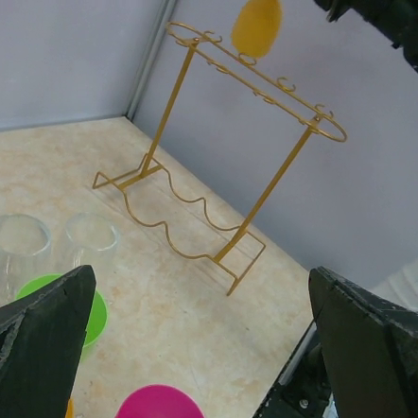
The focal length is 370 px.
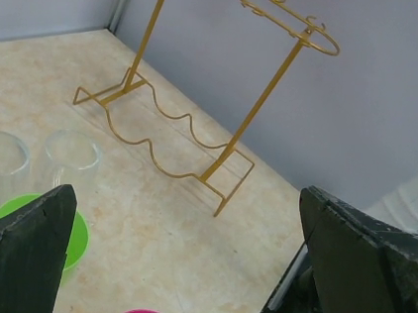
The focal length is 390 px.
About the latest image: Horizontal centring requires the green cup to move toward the right.
